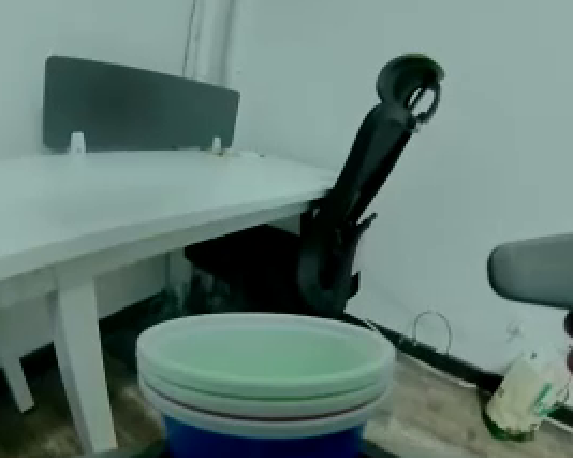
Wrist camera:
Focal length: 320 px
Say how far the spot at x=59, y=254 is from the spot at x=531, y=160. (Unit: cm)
148.4 cm
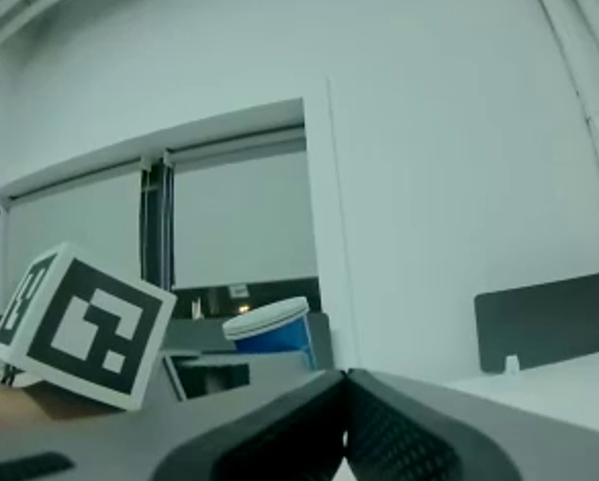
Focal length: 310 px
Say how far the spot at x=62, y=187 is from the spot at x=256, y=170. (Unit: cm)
119.6 cm
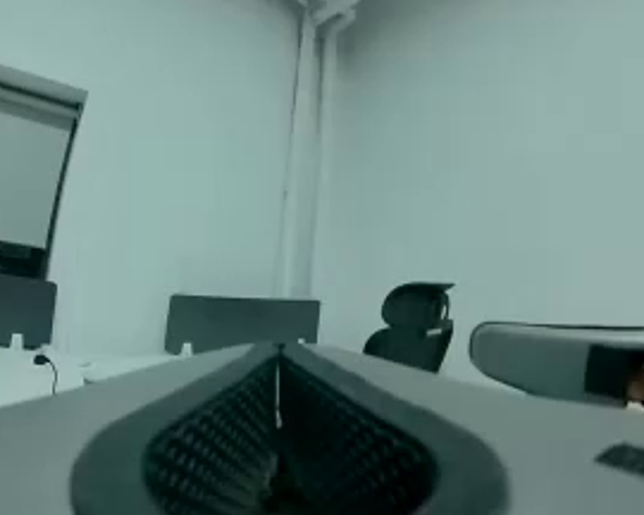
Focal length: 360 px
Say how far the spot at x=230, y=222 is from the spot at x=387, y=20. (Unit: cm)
154.2 cm
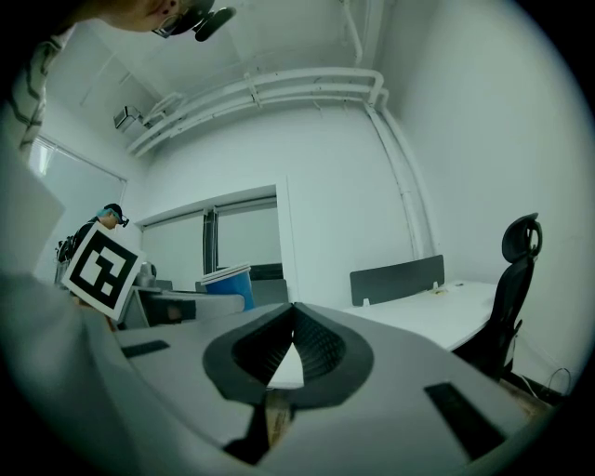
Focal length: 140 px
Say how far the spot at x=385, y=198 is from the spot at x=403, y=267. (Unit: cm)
57.1 cm
